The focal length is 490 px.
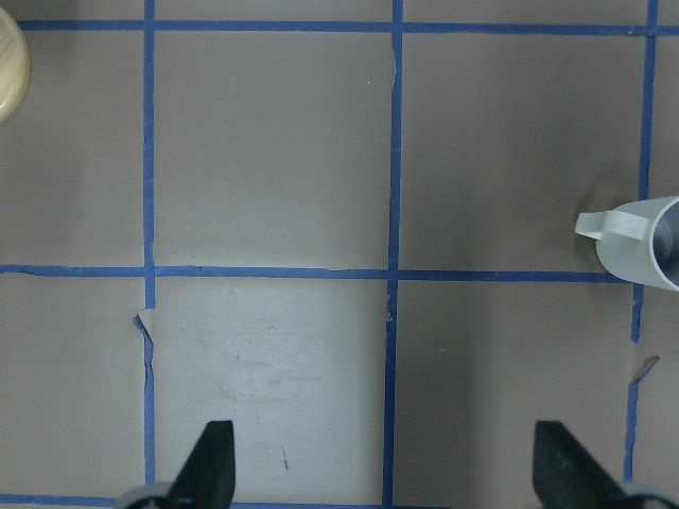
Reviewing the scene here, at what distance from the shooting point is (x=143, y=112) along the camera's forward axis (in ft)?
1.56

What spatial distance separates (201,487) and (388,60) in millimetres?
439

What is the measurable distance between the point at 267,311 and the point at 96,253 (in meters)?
0.18

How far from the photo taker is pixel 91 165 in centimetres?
48.0

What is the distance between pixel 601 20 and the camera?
467 millimetres

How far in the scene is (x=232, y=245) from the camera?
48.3 cm

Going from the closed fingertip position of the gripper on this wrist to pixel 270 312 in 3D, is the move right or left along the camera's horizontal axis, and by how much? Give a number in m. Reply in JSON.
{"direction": "left", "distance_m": 0.084}

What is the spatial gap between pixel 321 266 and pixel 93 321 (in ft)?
0.77

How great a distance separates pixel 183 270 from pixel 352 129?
216 mm

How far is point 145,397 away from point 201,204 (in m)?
0.20

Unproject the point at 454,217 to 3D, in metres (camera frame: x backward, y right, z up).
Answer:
(-0.479, 0.109, 0.038)

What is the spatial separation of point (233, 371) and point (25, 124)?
12.45 inches

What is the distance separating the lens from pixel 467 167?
47.6 centimetres

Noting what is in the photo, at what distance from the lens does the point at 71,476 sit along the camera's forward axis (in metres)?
0.50

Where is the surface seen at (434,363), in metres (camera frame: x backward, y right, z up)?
(-0.486, 0.091, -0.105)

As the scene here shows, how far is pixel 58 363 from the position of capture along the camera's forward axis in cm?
49.2

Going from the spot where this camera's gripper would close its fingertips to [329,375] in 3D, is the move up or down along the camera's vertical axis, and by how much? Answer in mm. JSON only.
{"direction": "down", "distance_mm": 61}

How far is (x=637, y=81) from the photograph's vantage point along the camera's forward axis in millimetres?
469

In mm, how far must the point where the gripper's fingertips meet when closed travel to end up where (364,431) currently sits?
351

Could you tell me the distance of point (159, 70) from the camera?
0.47 meters

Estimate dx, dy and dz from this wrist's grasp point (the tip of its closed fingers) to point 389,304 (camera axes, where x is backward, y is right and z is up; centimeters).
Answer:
(-32.4, 3.4, 1.0)

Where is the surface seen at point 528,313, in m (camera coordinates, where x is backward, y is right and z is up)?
(-0.483, 0.183, -0.056)
